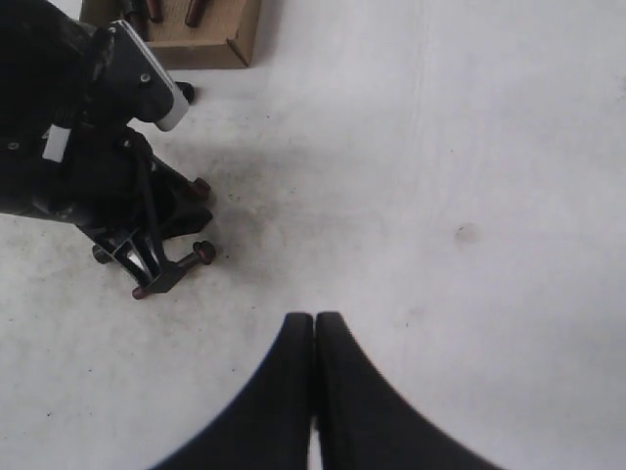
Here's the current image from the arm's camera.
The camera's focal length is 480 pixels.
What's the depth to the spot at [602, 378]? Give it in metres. 0.292 metres.
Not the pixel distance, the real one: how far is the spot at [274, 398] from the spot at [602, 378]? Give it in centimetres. 28.9 centimetres.
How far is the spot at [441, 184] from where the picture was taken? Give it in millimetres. 347 millimetres.
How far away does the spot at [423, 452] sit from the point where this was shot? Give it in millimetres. 63 millimetres.
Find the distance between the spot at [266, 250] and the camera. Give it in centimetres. 37.0 centimetres.
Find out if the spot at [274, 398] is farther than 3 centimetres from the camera Yes.
